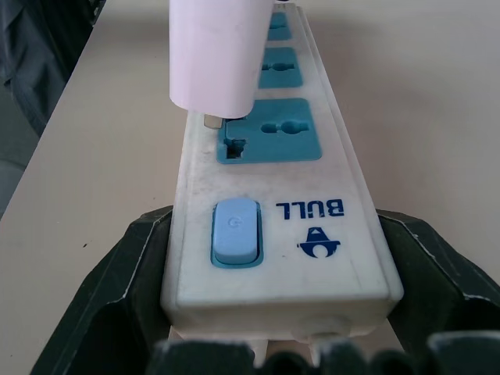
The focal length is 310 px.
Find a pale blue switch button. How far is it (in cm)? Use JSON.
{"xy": [235, 238], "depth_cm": 7.2}
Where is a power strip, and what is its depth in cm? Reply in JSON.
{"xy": [322, 276], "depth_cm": 6.8}
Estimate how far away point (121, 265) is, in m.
0.065
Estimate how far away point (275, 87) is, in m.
0.112
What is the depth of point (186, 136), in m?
0.098
